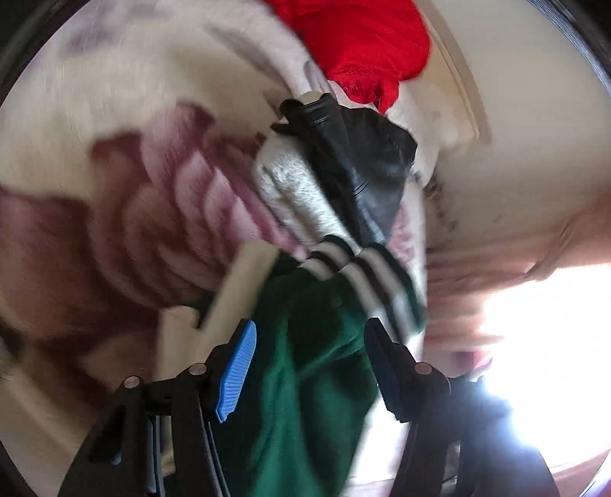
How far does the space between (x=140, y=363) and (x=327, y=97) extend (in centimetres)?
35.2

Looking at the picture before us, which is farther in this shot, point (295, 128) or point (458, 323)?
point (458, 323)

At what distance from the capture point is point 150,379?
152 mm

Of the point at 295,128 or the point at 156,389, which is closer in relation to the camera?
the point at 156,389

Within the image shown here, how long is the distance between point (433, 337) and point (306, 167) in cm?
143.0

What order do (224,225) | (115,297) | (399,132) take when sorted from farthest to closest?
1. (399,132)
2. (224,225)
3. (115,297)

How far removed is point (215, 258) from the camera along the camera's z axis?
236 mm

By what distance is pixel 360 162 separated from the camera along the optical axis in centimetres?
31.8

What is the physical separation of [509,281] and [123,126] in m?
1.773

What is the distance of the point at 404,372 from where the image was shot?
0.242 feet

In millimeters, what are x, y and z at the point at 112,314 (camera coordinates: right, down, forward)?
(-159, 52, 143)

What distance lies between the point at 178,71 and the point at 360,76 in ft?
1.922

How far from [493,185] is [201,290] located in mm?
1902

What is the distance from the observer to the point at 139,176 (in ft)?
0.590

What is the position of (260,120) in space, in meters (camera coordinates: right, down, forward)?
(-0.070, -0.196, 0.325)

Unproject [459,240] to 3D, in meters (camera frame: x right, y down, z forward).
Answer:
(1.196, -0.073, 1.584)

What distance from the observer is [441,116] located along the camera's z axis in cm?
100.5

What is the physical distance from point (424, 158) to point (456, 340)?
1055 millimetres

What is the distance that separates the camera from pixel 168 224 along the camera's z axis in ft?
0.656

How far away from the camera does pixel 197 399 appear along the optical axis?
0.197 feet

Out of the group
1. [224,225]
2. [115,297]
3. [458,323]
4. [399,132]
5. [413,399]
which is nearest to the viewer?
[413,399]

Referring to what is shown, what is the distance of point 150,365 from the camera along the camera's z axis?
0.513 feet
